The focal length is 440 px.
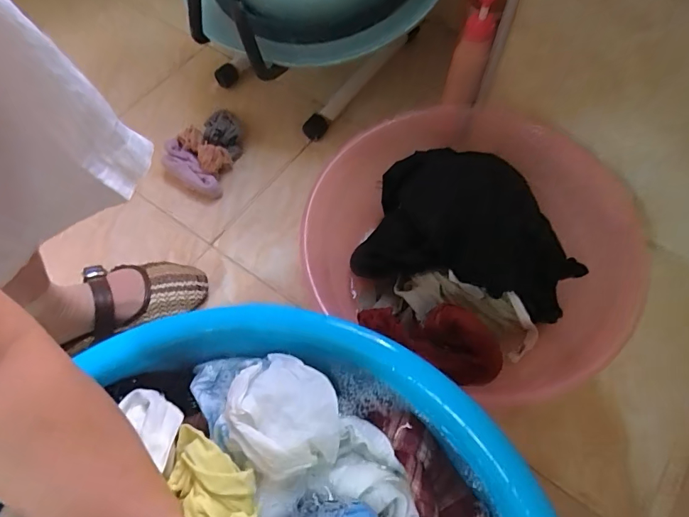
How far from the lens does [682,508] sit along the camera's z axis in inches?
17.93

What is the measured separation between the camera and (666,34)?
0.396m

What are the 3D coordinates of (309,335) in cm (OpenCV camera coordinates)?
(-3.1, 6.7, 38.1)

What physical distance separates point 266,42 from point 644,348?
0.609 m

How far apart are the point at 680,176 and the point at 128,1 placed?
3.139 ft

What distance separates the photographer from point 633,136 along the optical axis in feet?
1.633

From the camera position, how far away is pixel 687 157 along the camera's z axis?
48.6 centimetres

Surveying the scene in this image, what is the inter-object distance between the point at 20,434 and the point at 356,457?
0.232 meters

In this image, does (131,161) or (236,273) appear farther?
(236,273)

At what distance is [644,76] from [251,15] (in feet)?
1.465

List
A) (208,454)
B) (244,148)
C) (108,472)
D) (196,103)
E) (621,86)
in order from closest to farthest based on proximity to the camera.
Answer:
1. (108,472)
2. (208,454)
3. (621,86)
4. (244,148)
5. (196,103)

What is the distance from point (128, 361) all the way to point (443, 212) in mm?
400

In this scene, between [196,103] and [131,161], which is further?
[196,103]

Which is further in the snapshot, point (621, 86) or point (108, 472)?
point (621, 86)

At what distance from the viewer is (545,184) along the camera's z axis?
550 mm

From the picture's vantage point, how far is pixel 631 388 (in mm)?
516

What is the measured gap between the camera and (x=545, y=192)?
55.6 centimetres

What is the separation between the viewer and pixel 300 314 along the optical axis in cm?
38.2

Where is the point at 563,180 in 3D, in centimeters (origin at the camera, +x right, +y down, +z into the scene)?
(27.1, -9.7, 54.1)

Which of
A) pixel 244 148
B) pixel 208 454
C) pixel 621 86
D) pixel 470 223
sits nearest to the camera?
pixel 208 454

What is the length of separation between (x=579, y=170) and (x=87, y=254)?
0.675 m

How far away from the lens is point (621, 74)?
1.520 feet

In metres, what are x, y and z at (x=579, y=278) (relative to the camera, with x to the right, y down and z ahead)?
(0.275, 0.023, 0.511)
